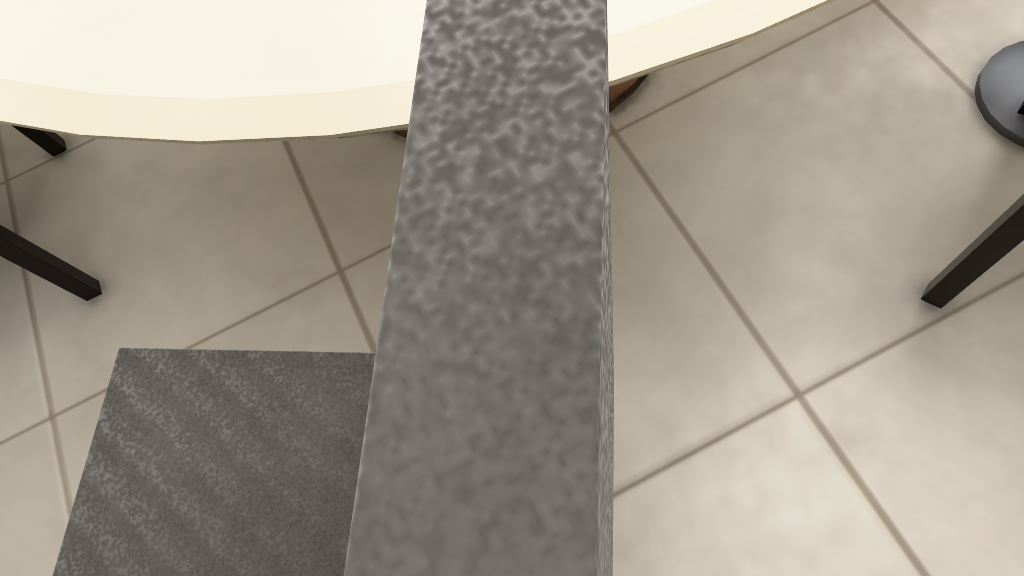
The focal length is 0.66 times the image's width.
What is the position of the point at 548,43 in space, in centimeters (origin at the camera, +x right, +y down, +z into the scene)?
(1.1, -7.6, 21.4)

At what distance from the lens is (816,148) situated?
4.197 ft

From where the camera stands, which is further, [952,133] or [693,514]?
[952,133]

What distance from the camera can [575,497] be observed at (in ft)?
0.53

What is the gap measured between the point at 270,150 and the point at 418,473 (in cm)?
142.2

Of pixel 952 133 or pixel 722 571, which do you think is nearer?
pixel 722 571

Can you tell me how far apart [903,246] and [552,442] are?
1.22 m

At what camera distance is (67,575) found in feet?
2.06

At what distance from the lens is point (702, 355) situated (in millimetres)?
1160

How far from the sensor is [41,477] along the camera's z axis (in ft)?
4.08

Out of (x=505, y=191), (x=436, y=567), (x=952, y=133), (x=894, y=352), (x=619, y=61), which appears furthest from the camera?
(x=952, y=133)

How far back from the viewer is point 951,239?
3.860 feet

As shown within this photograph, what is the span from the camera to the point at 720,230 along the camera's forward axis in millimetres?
1243

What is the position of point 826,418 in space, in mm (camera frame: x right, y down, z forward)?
(501, 208, 1093)

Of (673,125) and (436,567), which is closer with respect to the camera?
(436,567)

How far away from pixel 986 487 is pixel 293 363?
39.79 inches

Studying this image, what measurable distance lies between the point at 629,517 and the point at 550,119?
3.220 ft

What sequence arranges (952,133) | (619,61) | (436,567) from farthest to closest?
(952,133) → (619,61) → (436,567)

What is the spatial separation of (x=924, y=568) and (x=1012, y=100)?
0.83 metres

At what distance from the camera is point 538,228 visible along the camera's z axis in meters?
0.19

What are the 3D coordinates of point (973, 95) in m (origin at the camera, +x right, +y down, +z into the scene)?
(0.858, -0.358, 1.276)

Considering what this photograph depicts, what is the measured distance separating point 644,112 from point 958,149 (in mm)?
565

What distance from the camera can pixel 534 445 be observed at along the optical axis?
0.17 meters
